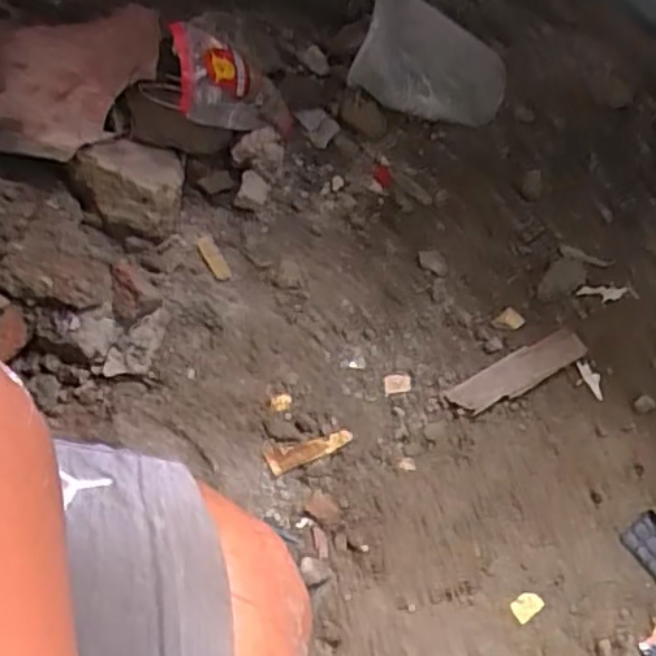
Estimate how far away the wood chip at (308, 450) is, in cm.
63.5
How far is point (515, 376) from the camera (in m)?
0.64
